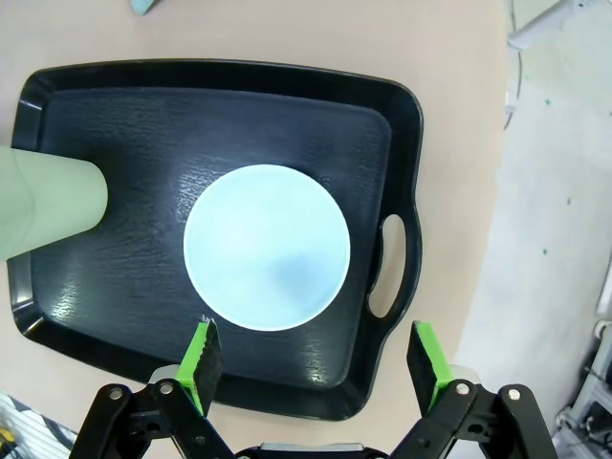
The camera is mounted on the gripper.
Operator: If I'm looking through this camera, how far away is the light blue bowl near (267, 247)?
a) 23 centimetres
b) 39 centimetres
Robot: a)
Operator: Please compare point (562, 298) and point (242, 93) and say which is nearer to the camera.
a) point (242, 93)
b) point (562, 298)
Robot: a)
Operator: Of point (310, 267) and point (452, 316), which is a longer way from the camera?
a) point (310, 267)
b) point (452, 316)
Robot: b)
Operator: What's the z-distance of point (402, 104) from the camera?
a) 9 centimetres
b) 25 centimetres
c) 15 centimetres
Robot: b)
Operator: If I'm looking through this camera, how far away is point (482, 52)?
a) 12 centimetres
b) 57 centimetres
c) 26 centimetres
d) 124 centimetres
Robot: c)
